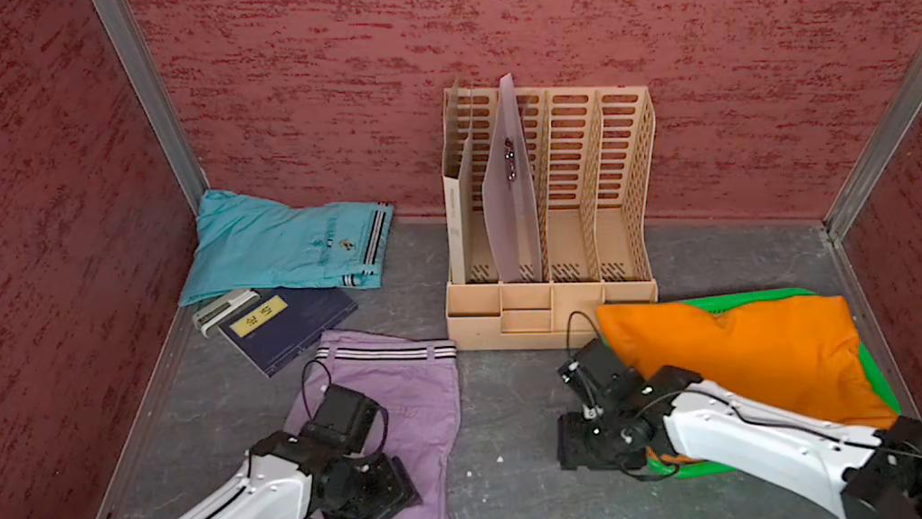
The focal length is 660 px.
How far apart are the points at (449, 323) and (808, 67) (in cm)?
68.6
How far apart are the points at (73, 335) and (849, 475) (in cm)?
90.9
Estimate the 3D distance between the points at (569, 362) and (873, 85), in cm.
73.5
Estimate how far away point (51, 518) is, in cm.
83.0
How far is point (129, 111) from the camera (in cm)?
100.5
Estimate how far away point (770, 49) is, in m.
0.993
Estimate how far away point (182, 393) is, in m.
1.011
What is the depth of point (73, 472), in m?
0.874
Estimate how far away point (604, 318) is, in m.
0.960
